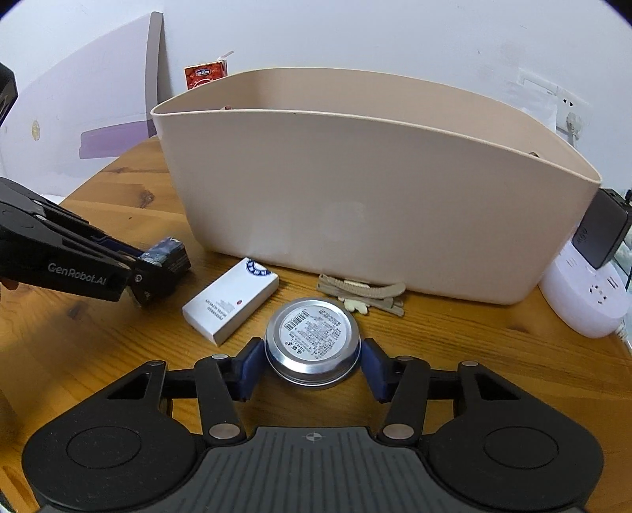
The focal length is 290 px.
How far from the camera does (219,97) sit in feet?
0.74

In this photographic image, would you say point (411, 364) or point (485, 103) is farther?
point (485, 103)

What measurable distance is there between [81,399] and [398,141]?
0.23m

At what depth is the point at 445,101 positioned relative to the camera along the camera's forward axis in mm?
243

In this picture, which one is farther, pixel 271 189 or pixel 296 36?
pixel 296 36

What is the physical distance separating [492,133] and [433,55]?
0.30m

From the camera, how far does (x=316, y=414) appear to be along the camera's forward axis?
142 mm

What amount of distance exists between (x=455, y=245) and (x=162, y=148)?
182mm

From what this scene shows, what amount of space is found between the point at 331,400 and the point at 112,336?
15.4 centimetres

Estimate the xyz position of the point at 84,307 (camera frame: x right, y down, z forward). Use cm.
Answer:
(-18.4, 2.4, 18.7)

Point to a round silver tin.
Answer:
[312,332]

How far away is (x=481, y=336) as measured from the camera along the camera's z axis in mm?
172

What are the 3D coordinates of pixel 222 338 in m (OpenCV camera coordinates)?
(-0.053, 0.036, 0.168)

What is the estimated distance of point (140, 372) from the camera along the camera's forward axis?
3.11 inches

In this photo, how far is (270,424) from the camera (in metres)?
0.14

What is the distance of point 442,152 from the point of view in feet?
0.36

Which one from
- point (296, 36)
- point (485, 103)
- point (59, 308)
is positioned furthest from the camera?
point (296, 36)

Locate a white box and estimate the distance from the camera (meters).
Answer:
[231, 300], 0.176 meters

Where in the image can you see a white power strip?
(585, 300)

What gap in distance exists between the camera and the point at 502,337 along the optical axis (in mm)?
170
